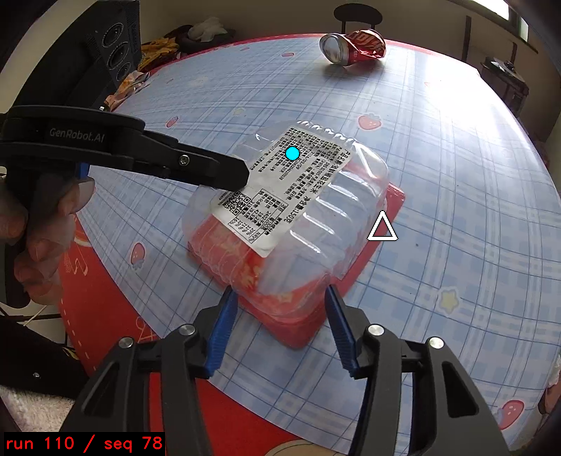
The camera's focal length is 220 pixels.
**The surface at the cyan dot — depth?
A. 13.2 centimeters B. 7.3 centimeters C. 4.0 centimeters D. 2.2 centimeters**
A

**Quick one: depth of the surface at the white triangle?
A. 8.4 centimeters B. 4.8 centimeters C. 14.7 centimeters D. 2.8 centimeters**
C

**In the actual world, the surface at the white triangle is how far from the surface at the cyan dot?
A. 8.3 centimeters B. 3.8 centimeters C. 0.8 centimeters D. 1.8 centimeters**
A

